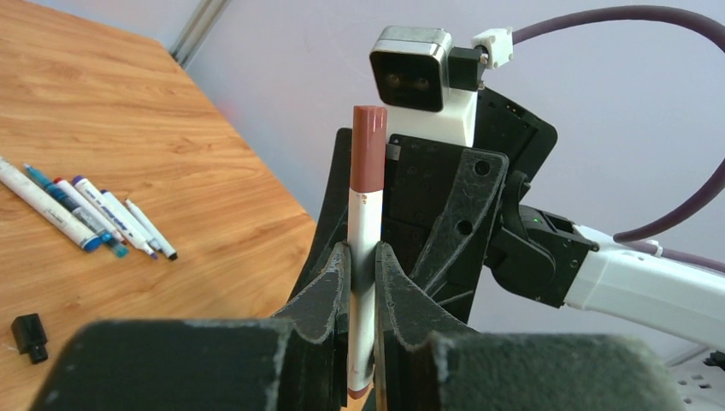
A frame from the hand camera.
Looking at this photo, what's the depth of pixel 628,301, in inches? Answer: 11.2 inches
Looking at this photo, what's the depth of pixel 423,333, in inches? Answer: 2.7 inches
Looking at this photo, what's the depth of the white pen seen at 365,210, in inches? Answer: 5.2 inches
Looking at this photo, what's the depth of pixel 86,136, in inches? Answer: 16.4 inches
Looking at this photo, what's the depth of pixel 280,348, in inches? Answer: 1.3 inches
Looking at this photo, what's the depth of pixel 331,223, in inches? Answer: 7.9 inches
